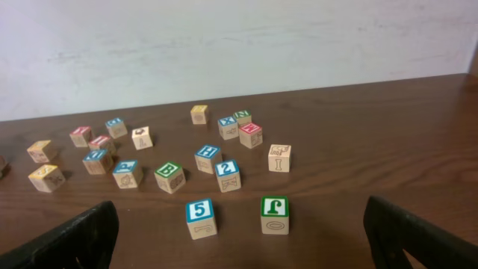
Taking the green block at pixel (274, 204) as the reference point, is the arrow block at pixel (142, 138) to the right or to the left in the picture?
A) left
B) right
A) left

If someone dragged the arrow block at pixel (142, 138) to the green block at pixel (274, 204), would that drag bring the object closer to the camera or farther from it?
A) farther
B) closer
B) closer

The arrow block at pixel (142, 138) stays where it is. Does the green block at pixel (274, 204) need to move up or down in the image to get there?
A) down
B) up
B) up

